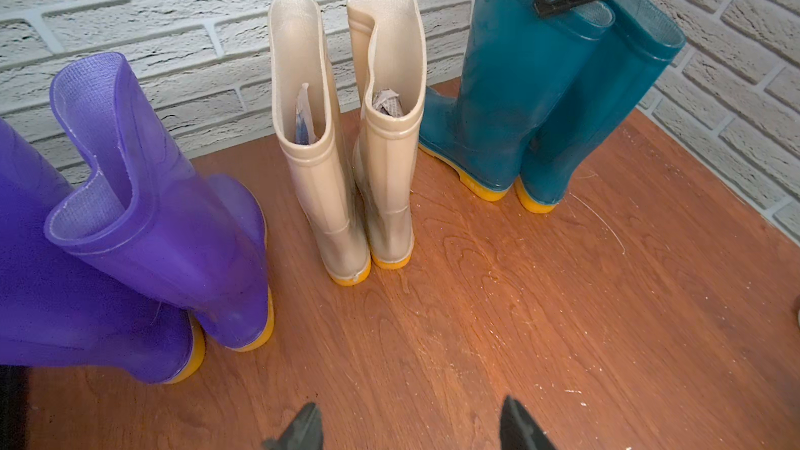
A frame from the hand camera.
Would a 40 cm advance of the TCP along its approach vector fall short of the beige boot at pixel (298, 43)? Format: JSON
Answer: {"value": false}
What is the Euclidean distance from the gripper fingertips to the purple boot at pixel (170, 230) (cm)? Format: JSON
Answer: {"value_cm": 18.9}
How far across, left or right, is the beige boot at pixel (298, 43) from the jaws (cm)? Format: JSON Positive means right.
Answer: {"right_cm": -10.2}
